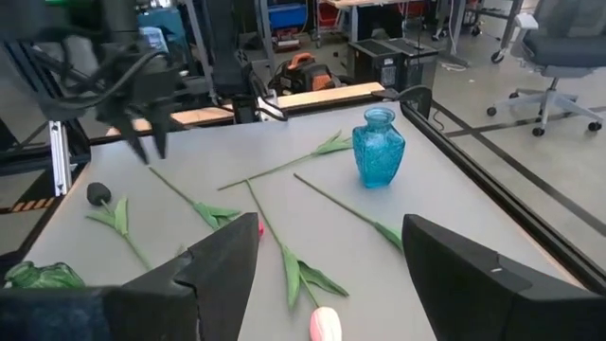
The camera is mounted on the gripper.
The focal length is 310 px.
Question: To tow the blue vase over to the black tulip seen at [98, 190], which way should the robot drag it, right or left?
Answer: Left.

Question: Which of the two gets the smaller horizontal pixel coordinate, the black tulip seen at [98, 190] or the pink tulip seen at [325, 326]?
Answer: The black tulip.

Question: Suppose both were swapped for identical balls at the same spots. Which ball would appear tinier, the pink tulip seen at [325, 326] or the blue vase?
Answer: The blue vase.

